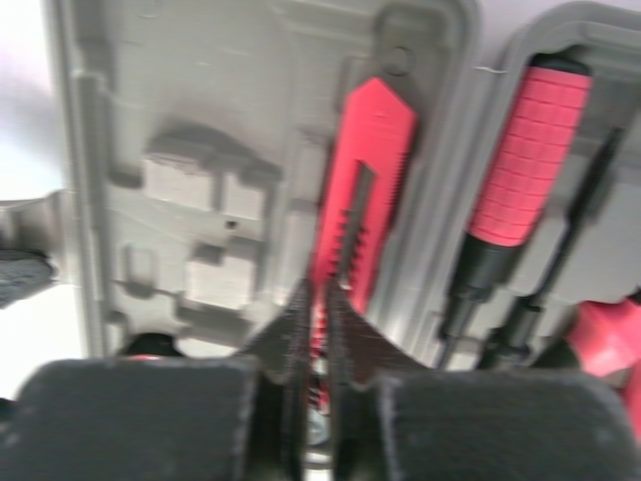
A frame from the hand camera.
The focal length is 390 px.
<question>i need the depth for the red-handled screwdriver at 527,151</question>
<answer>4 inches</answer>
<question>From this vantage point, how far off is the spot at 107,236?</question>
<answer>6 inches</answer>
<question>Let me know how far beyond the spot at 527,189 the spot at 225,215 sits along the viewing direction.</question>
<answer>1 inch</answer>
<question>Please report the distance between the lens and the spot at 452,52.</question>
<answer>4 inches</answer>
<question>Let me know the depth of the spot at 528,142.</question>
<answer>4 inches</answer>
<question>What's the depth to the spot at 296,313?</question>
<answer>4 inches</answer>
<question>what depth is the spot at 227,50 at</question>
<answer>5 inches</answer>
